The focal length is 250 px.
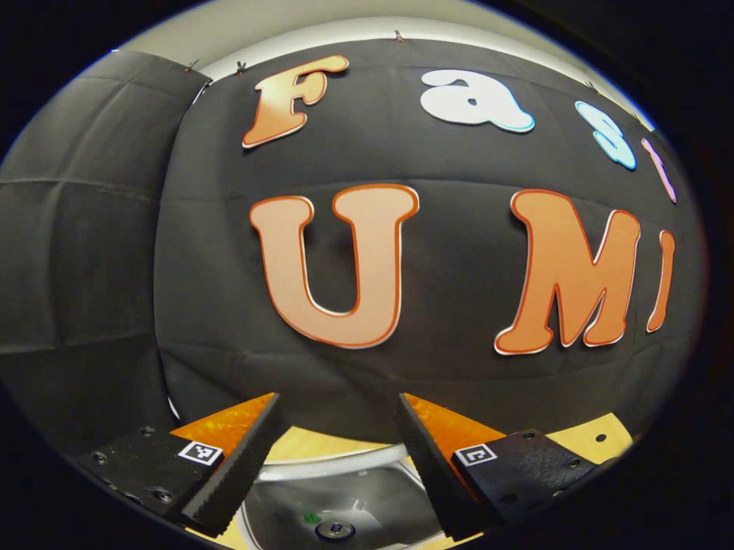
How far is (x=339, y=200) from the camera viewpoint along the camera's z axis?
38.3 centimetres

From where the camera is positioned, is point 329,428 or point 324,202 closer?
point 324,202

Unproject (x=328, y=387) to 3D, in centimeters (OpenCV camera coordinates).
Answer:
(-8.1, 29.0, 49.5)

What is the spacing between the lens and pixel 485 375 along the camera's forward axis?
0.403 m

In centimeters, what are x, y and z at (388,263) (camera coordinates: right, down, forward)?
(3.4, -2.0, 38.5)

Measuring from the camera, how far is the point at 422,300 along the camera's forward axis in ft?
1.354

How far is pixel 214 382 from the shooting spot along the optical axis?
0.494m

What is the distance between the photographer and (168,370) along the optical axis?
1.508ft

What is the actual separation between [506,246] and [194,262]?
2.110 feet

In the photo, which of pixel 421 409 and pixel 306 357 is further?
pixel 306 357

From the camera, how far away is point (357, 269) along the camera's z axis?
0.409 meters

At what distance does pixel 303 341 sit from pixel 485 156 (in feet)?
1.793

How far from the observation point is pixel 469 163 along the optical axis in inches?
14.03

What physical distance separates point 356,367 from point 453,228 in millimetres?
358

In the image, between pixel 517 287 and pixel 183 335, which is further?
pixel 183 335

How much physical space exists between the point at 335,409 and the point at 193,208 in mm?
667

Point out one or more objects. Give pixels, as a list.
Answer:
- bin (359,497)

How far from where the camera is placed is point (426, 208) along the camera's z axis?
1.264 feet
